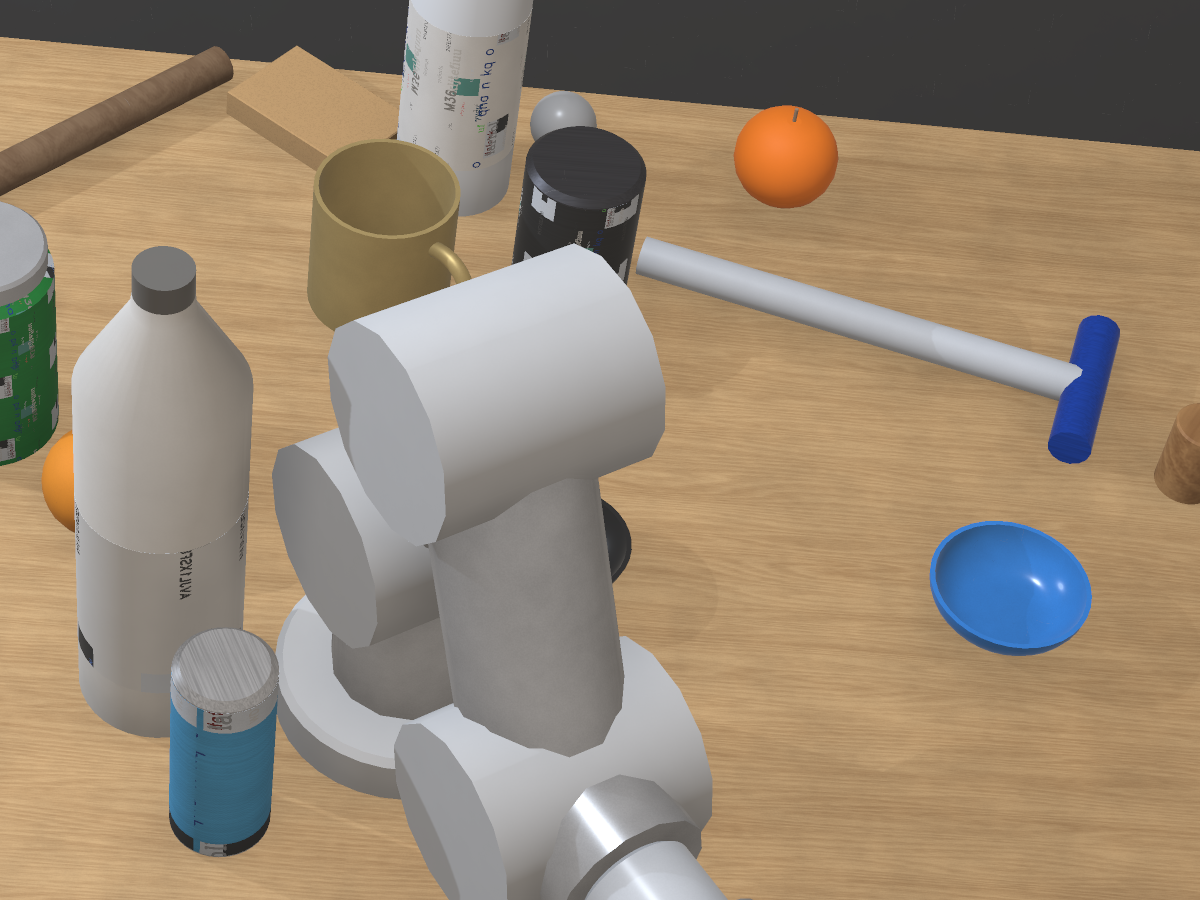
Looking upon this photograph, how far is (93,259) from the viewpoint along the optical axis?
68.42 inches

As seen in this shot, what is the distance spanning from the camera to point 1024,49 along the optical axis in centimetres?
213.7

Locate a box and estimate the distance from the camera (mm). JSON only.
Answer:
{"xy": [310, 108], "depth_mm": 1827}

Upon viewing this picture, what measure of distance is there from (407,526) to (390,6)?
898 millimetres

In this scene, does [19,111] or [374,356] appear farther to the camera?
[19,111]

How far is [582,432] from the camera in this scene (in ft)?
4.168

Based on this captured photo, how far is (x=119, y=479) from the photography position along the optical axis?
4.433 feet

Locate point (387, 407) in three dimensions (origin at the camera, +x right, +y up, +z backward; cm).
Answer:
(-9.7, 1.9, -126.5)

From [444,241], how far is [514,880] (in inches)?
19.38

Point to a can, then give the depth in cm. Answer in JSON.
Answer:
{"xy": [581, 196], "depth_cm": 166.9}

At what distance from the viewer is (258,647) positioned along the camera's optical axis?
4.536 ft

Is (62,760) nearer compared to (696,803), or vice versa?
(696,803)

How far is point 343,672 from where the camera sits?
1.487 metres

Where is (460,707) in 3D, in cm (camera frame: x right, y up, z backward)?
(-6.8, -12.5, -134.7)

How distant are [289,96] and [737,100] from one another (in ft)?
1.526

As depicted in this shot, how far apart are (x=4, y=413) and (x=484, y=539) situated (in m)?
0.410

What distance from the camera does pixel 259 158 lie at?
5.966 feet

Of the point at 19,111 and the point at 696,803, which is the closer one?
the point at 696,803

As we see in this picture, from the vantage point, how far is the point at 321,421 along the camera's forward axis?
5.479 feet
